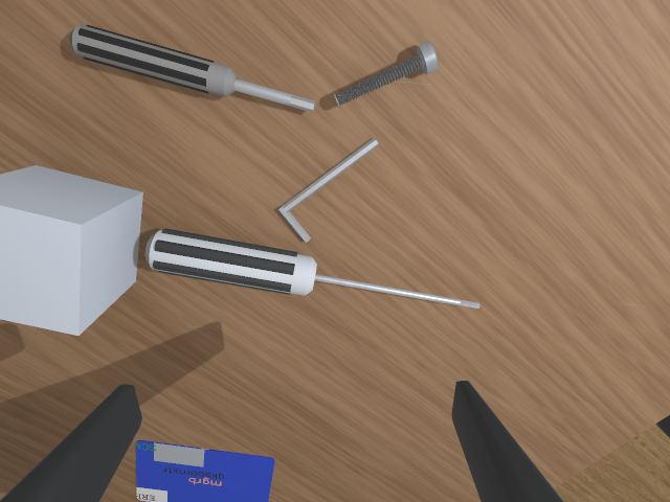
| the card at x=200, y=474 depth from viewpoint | 25.2 centimetres |
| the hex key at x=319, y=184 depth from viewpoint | 17.8 centimetres |
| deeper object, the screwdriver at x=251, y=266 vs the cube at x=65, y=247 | the screwdriver |
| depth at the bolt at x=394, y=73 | 15.6 centimetres |
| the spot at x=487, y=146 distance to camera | 17.5 centimetres |
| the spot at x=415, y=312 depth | 20.7 centimetres |
